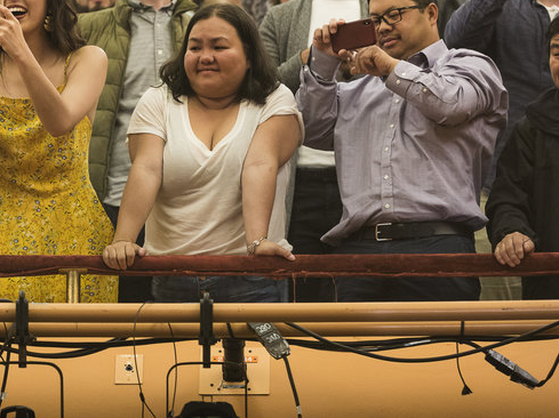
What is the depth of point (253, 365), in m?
6.867
